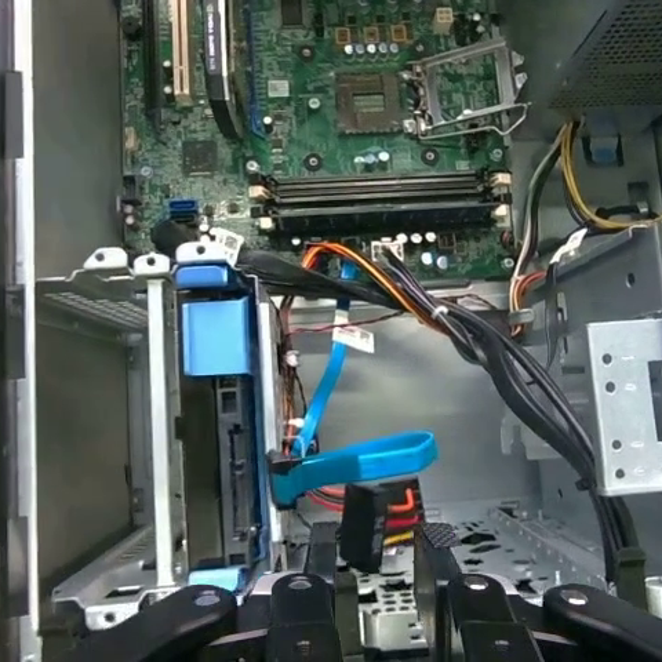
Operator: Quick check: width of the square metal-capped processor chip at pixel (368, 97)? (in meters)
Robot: Approximately 0.042 m.
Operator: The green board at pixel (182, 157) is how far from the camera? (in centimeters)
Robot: Approximately 35.3 cm.
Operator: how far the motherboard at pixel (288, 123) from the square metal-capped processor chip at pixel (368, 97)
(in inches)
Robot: Approximately 2.2 in.
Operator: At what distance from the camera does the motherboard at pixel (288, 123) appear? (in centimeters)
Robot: Approximately 35.6 cm.
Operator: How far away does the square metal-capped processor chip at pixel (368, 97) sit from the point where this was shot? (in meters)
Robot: Approximately 0.358 m.
